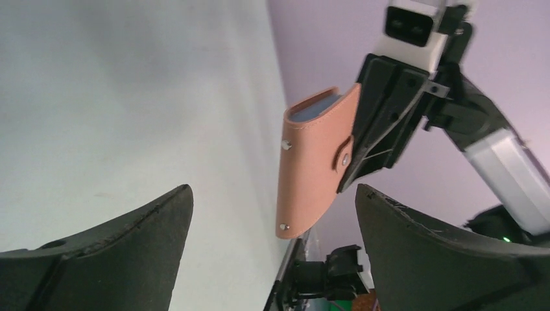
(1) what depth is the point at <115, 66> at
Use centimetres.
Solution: I'd estimate 22.6 cm.
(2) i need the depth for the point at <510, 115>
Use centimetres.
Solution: Roughly 64.4 cm from the viewpoint.
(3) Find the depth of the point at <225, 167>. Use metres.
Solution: It's roughly 0.381 m from the lens.
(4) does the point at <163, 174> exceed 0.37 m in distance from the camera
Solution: No.
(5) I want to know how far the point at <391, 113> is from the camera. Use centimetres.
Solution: About 24.7 cm from the camera.
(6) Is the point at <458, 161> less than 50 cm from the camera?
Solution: No.
